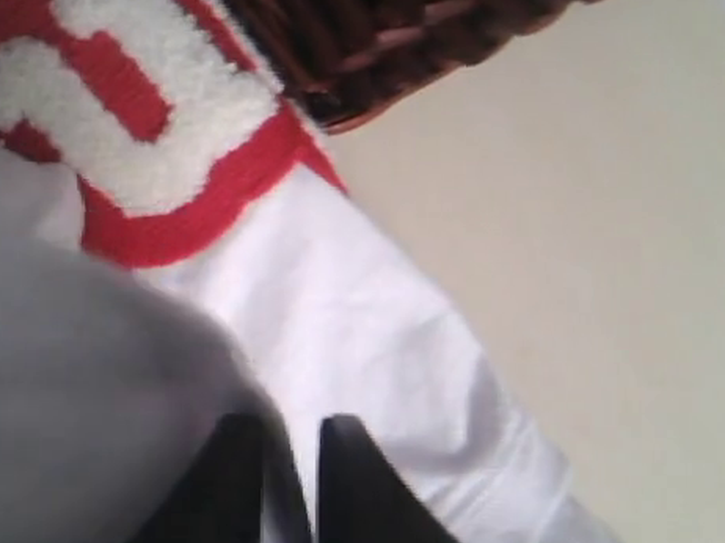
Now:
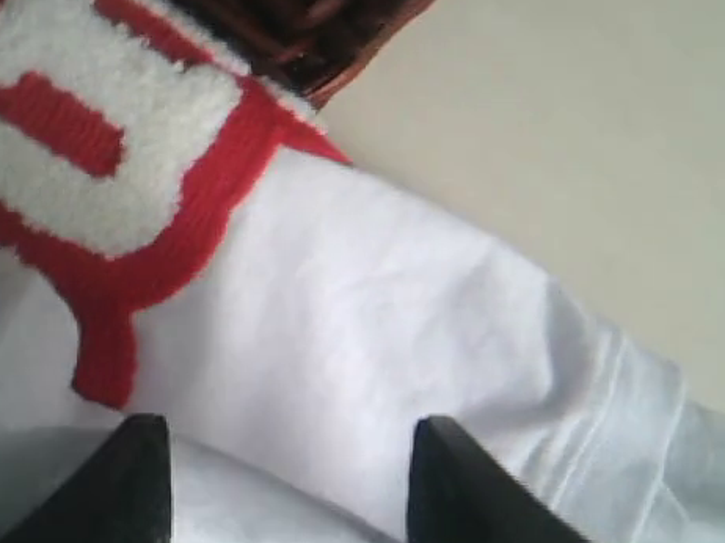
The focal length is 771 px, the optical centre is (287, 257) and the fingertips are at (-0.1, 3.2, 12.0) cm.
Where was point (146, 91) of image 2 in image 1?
[200, 80]
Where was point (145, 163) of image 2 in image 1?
[183, 141]
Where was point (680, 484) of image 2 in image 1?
out of view
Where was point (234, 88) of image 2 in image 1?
[272, 101]
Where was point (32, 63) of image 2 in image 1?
[107, 24]
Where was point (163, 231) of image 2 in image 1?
[183, 205]
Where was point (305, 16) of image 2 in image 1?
[340, 62]
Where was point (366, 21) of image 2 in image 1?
[388, 82]
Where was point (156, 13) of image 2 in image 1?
[217, 15]
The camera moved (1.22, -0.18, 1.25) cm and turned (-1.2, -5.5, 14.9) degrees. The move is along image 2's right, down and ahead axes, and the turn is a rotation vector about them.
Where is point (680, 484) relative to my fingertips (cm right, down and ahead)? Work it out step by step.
Same point in image 1: out of view, so can't triangulate
Estimated depth ≈ 20.6 cm
Right of the camera = (x − centre x) × depth ÷ focal length = (680 − 287) × 20.6 ÷ 771 = 10.5 cm
Down from the camera = (y − centre y) × depth ÷ focal length = (484 − 257) × 20.6 ÷ 771 = 6.1 cm
Offset = (right, down, depth) − fingertips = (10.5, 6.1, 20.6) − (-0.1, 3.2, 12.0) = (10.6, 2.9, 8.6) cm
Would closing now pinch that exact spot? no
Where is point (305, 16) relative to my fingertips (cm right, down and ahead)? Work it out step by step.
Same point in image 1: (340, 62)
Lens distortion: small
Without the rotation = (340, 62) rotated by (1.2, 5.5, -14.9) degrees = (360, 26)
Shift in x = 360 − 305 = 55 px
Pixels from centre = 360 − 287 = 73 px
Depth = (focal length × move right − pixels from centre × move ahead) ÷ shift = (771 × 1.22 − 73 × 1.25) ÷ 55 = (940.62 − 91.25) ÷ 55 = 849.37 ÷ 55 = 15.4 cm
Right of the camera = (x − centre x) × depth ÷ focal length = (305 − 287) × 15.4 ÷ 771 = 0.4 cm
Down from the camera = (y − centre y) × depth ÷ focal length = (16 − 257) × 15.4 ÷ 771 = -4.8 cm
Offset = (right, down, depth) − fingertips = (0.4, -4.8, 15.4) − (-0.1, 3.2, 12.0) = (0.5, -8.0, 3.4) cm
Would closing now pinch that exact spot? no
